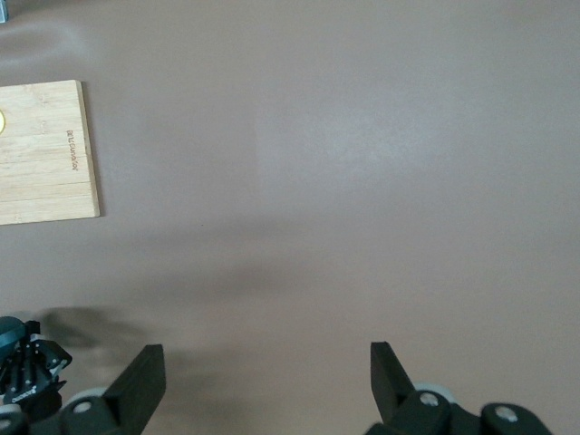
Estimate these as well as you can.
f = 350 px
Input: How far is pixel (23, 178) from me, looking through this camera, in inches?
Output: Somewhere near 24.2 in.
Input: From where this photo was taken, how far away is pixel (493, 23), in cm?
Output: Somewhere near 56.3 cm.
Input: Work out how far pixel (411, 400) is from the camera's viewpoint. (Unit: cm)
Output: About 10.5 cm.
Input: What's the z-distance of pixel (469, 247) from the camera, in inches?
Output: It's roughly 24.0 in from the lens.
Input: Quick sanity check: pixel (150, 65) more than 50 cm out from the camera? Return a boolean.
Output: true
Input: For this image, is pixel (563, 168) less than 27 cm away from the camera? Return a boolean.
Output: false
